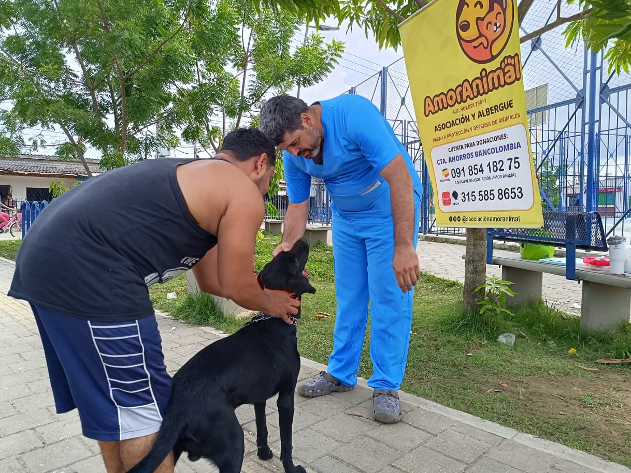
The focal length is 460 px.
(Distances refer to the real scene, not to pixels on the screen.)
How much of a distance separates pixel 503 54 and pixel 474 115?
48cm

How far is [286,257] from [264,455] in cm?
101

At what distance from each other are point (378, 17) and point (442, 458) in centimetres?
400

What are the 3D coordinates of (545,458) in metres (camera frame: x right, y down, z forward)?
(1.15, 1.11, 2.28)

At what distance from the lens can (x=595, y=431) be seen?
2563 millimetres

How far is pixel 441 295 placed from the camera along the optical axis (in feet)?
19.9

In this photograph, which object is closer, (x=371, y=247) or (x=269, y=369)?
(x=269, y=369)

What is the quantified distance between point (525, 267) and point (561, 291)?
9.13ft

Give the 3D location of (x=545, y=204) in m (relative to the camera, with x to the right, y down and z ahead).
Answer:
(4.20, -0.58, 8.30)

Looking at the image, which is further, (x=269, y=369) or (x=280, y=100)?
(x=280, y=100)

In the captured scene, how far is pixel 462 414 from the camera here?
276 cm

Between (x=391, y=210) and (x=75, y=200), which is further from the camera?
(x=391, y=210)

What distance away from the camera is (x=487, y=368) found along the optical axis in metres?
3.46

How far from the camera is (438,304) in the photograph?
549cm

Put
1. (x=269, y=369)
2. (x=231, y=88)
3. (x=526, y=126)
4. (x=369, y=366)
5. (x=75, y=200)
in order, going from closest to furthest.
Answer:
(x=75, y=200), (x=269, y=369), (x=526, y=126), (x=369, y=366), (x=231, y=88)

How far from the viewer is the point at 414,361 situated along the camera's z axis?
368 cm

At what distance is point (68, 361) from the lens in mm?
1547

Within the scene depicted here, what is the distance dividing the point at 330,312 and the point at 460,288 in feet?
7.14

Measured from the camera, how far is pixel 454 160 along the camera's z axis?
3.71 meters

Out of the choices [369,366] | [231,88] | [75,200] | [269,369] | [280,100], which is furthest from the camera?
[231,88]

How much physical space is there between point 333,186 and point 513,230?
2.43 meters

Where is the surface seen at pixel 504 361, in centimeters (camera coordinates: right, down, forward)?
(148, 98, 358)

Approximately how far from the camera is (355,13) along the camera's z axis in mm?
4511
